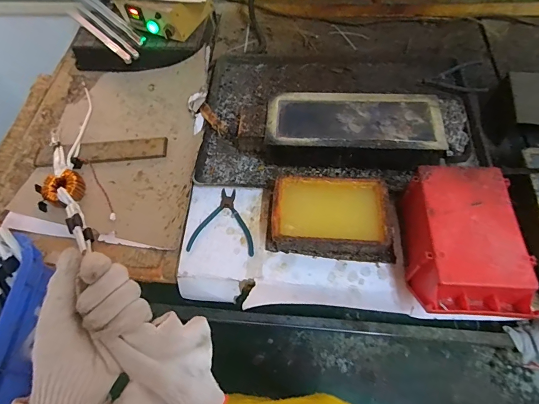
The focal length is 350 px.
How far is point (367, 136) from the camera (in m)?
0.68
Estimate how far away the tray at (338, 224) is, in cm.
64.0
